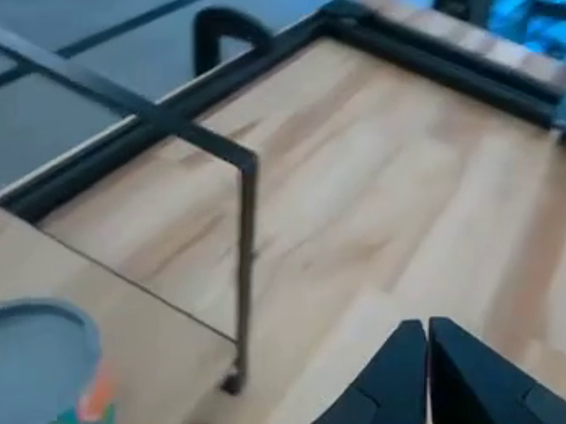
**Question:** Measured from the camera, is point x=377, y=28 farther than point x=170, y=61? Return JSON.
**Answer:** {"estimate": false}

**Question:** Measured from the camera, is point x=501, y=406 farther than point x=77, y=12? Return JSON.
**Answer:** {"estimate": false}

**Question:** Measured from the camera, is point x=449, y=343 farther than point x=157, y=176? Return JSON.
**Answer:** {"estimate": false}

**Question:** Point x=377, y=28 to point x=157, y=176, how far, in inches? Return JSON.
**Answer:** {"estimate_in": 14.7}

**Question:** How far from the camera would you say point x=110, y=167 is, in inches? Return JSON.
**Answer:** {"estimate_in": 18.2}

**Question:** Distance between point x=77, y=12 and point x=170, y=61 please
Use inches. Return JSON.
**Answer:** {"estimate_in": 21.6}

